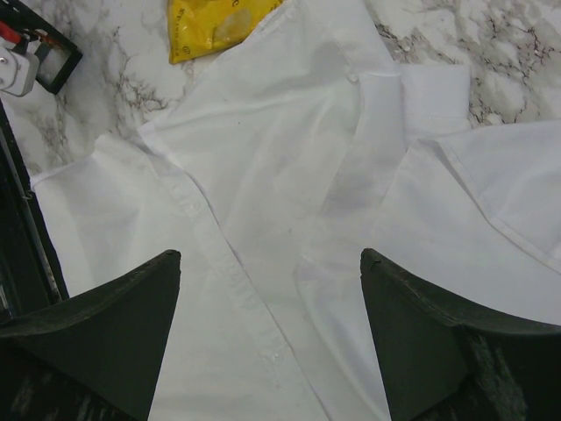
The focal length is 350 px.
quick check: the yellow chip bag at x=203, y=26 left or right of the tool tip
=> Left.
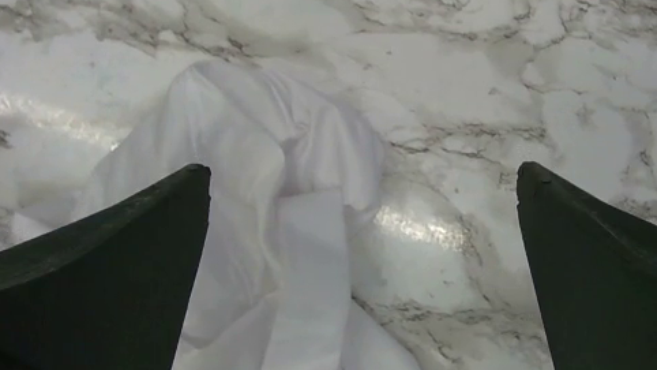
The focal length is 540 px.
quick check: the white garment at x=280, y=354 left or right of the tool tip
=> Left.
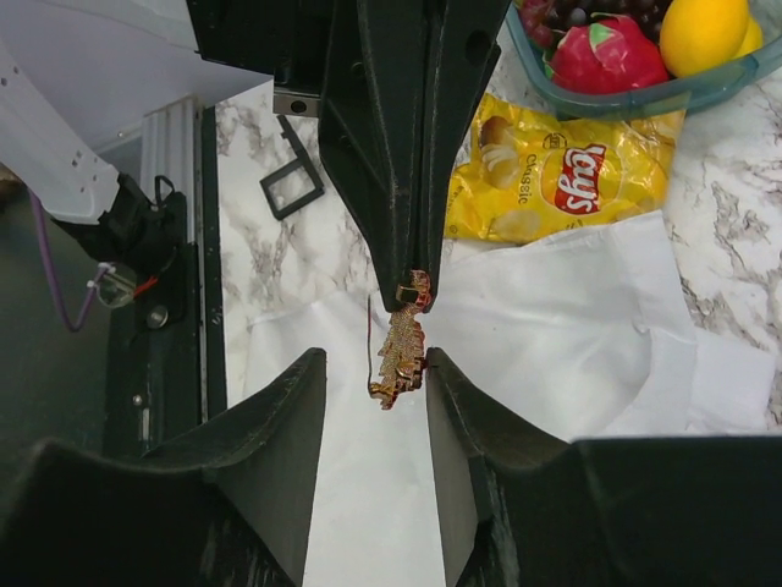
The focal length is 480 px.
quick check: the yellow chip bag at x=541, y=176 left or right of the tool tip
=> Right.
